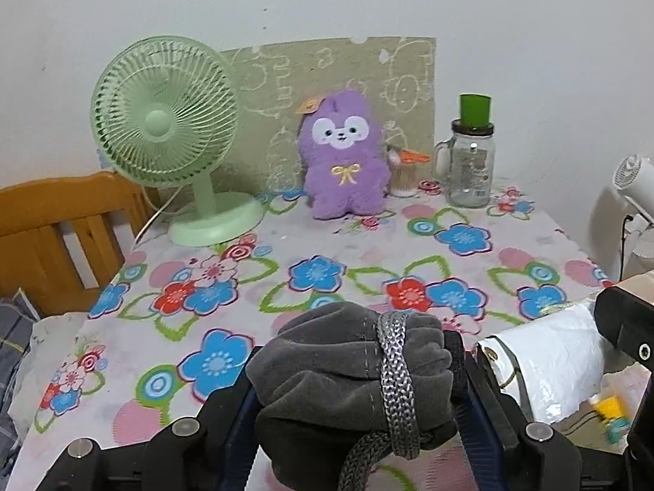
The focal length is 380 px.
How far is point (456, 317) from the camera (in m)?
0.40
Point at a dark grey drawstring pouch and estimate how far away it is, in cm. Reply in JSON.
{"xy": [353, 384], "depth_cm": 9.1}
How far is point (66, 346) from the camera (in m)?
0.47
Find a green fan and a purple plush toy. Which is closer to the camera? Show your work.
Green fan: at (163, 103), depth ≈ 39.4 cm
Purple plush toy: at (340, 141), depth ≈ 57.7 cm
Compare the depths: 39.4 < 57.7
Closer to the camera: green fan
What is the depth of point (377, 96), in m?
0.64
